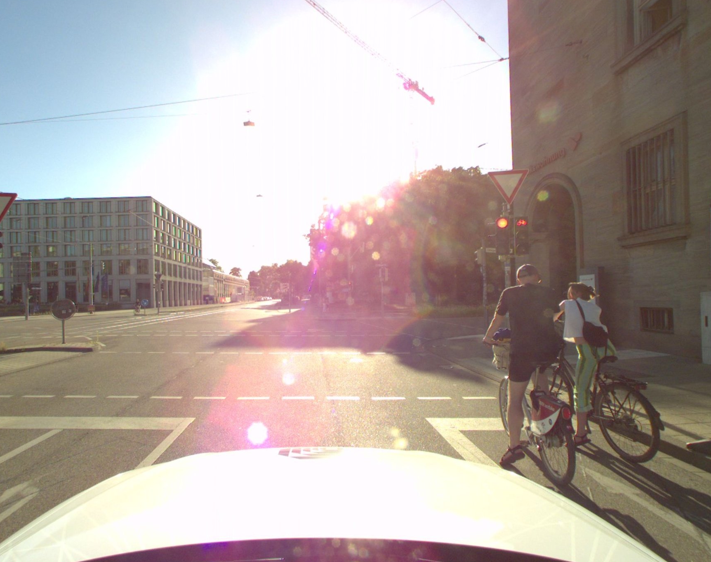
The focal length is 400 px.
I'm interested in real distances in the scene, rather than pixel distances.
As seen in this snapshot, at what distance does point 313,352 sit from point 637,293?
7846mm

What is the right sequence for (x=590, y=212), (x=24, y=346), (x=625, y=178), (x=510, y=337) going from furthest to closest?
(x=24, y=346), (x=590, y=212), (x=625, y=178), (x=510, y=337)

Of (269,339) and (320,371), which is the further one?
(269,339)

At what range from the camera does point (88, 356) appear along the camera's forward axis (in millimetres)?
9739

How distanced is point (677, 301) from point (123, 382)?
1108 cm

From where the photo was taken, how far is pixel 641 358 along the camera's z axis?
8.79m

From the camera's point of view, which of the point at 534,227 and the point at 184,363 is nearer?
the point at 184,363

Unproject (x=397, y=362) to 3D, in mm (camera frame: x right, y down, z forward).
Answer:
(939, 1958, 9803)

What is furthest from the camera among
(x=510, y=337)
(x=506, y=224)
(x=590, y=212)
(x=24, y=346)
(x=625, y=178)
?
(x=24, y=346)

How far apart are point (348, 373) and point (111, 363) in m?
5.69

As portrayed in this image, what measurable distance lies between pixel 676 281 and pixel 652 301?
737 mm

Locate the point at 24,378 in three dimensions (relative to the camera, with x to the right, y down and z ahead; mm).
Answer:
(-6527, 1894, 7043)

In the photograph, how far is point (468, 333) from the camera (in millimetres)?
16905

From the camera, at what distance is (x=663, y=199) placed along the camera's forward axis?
9387 millimetres

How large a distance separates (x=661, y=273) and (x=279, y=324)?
16509 millimetres

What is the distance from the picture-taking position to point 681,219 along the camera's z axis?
8.88 m

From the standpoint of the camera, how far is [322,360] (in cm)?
994

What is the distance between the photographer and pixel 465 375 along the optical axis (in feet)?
27.2

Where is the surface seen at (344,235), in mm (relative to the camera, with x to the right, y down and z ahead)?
(-1699, -5209, 47425)

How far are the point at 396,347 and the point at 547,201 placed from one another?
6966mm

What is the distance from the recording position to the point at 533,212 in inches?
566

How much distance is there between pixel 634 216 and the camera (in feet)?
33.2

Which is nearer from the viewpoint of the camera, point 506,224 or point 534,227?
point 506,224
